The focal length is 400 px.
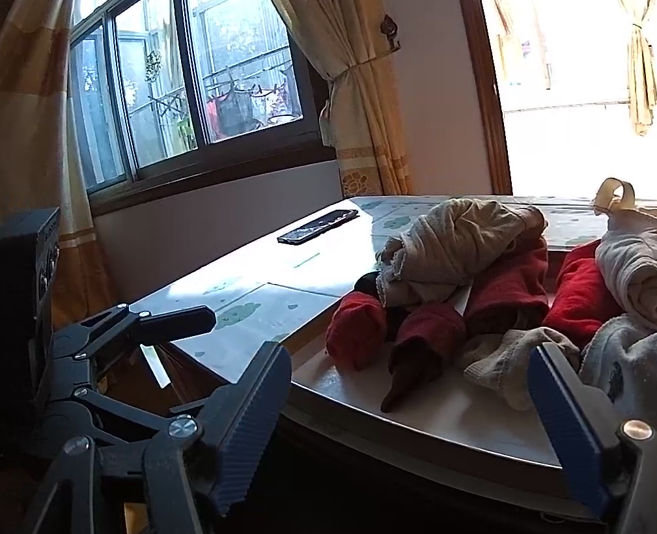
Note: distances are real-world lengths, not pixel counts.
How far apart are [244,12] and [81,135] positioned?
1183 millimetres

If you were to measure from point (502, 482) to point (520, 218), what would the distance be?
0.215 metres

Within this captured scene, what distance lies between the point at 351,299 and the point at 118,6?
200.4 centimetres

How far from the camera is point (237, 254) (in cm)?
65.3

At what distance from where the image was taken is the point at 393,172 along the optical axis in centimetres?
118.8

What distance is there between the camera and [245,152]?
4.654 feet

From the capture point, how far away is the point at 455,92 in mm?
1096

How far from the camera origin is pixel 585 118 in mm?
1924

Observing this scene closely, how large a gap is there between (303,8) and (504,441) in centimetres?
125.0

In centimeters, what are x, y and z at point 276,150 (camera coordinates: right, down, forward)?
(-18.5, -38.8, 131.9)

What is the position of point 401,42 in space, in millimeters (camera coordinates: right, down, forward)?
(200, -691, 1088)

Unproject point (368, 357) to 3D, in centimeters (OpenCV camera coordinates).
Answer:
(2.8, 6.7, 29.0)

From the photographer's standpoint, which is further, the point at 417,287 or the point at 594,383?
the point at 417,287

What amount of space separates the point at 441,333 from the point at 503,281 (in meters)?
0.066

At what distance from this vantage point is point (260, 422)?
0.299ft

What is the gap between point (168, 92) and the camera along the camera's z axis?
154.3cm

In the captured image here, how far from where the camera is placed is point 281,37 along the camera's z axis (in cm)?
125.1

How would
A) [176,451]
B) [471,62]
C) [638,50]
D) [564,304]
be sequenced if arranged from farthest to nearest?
[638,50]
[471,62]
[564,304]
[176,451]

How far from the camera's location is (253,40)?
1.302 metres

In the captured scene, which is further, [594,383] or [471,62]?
[471,62]

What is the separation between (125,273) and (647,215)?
1.991 m

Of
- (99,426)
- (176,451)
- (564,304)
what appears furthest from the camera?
(564,304)
